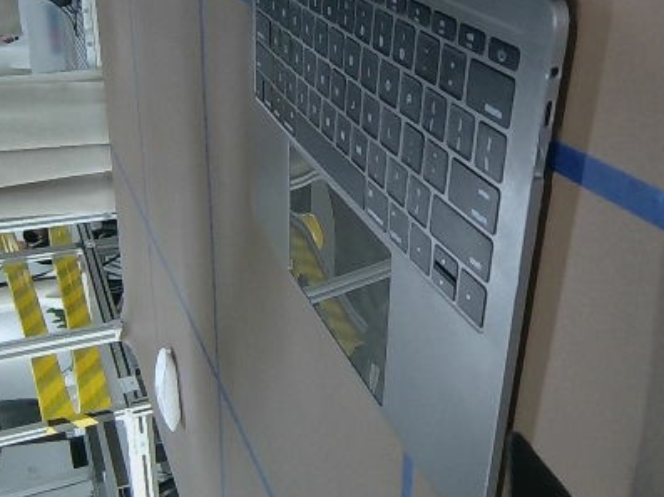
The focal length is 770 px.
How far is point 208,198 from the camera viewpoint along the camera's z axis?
732 mm

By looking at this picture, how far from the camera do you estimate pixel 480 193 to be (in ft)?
0.843

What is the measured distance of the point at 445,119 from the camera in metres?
0.269

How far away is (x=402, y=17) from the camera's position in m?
0.288

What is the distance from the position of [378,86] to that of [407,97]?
0.026 metres

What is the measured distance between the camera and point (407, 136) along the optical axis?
0.983ft

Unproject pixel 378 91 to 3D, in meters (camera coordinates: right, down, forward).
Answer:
(0.019, -0.066, 0.318)

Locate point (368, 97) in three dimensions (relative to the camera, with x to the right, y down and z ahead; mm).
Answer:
(16, -65, 328)

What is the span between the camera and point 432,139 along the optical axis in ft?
0.921

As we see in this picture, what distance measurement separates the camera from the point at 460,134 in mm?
261

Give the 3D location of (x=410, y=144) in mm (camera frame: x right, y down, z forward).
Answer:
(31, -40, 298)

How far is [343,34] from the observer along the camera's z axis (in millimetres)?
344

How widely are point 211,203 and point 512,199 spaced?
1.673 feet

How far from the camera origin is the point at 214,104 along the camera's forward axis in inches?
25.90
